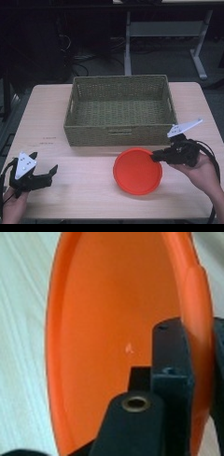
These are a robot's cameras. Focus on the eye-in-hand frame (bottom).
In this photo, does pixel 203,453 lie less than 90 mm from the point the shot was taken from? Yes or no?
No
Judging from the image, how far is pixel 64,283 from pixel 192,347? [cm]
15.4 cm
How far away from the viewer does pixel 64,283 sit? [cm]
23.2 cm
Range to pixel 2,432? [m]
0.248 m
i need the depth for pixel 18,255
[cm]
31.6 cm
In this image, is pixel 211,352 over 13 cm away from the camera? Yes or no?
No
